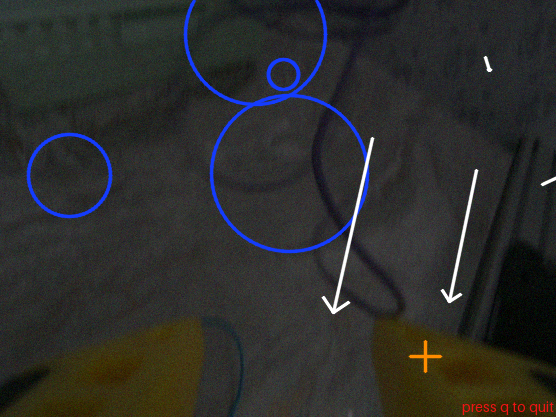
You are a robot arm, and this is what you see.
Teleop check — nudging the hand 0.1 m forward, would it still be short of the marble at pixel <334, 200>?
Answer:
yes
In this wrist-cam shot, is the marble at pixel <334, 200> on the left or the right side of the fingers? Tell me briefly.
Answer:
I'd say right.
